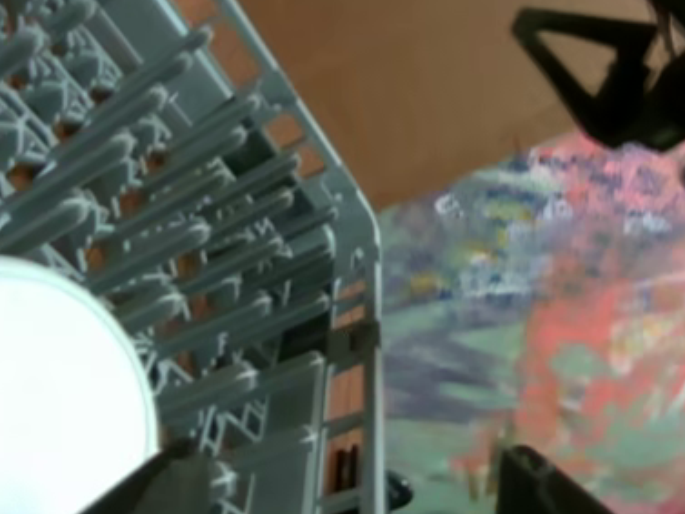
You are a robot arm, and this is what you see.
So how far away from us is pixel column 287, row 454 in this picture?
A. 17.9 centimeters B. 36.8 centimeters C. 75.5 centimeters
Answer: B
How much distance lies between pixel column 217, row 209 and pixel column 111, row 128, point to point?
A. 22.1 centimeters B. 11.9 centimeters C. 76.4 centimeters D. 41.1 centimeters
Answer: B
distance camera pixel column 493, row 462
A. 57.5 centimeters B. 119.0 centimeters
Answer: B
How far from the camera would you say pixel column 217, row 209 is?
A. 28.1 centimeters B. 47.1 centimeters C. 78.7 centimeters D. 131.8 centimeters
Answer: B
